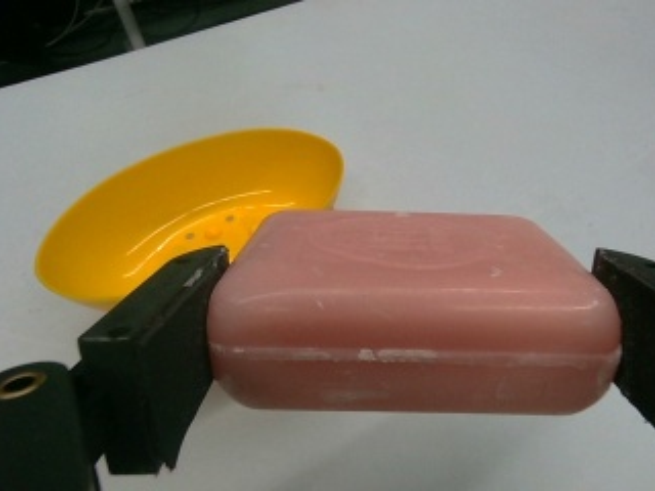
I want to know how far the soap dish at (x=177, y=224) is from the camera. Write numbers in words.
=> nine inches
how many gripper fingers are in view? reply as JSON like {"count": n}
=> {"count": 2}
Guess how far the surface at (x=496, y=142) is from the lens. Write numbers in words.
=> eleven inches
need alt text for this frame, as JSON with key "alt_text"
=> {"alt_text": "Dark gripper holding a pink bar of soap in front of a yellow dish on a white table"}
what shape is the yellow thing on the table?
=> It's a shallow oval dish.
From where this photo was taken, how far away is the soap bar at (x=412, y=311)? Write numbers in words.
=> three inches
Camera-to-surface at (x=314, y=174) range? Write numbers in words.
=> eight inches
